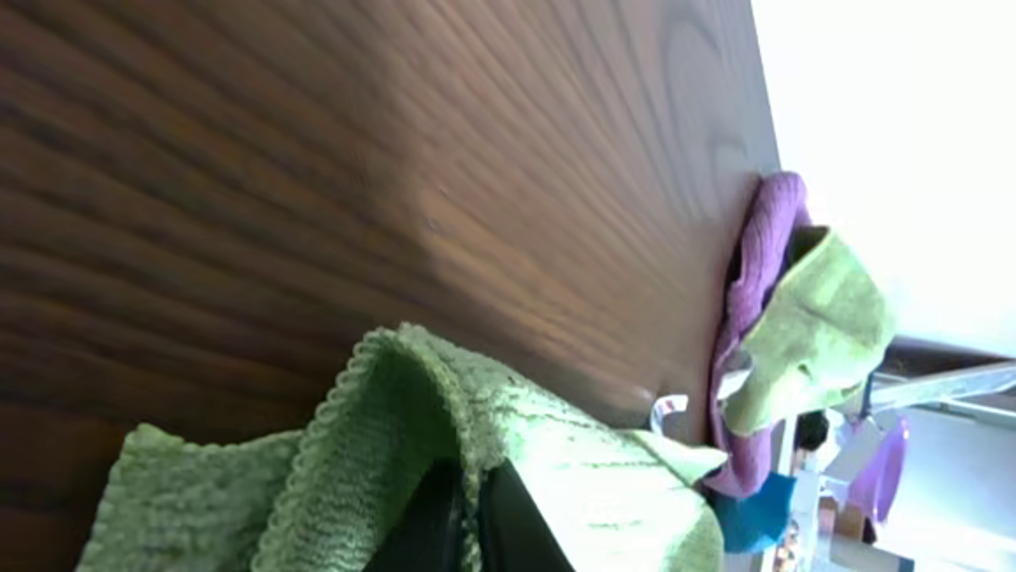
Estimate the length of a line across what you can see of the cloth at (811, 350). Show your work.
Actual size ≈ 13.7 cm
Endpoints: (778, 419), (857, 259)
Size in pixels = √((857 - 778)² + (419 - 259)²) = 178 px
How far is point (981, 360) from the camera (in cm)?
123.1
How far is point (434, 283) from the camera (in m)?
0.123
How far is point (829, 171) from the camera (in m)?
0.550
